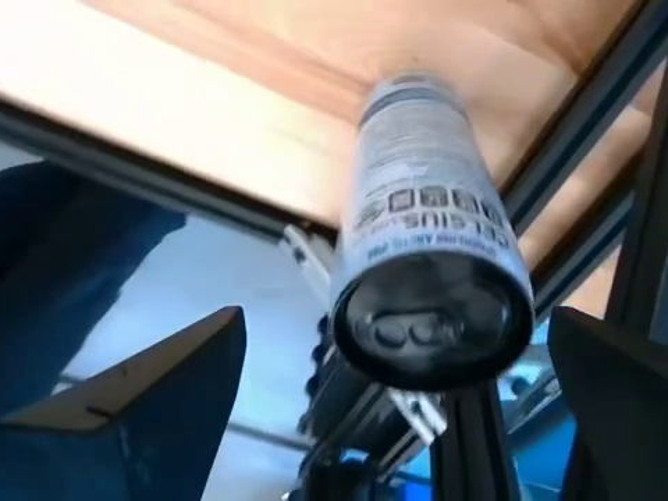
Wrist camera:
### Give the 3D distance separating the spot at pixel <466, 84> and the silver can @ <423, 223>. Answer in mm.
About 144 millimetres

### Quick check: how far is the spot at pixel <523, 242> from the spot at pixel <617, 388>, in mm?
About 224 millimetres

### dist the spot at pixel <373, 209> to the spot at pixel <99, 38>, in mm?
About 200 millimetres

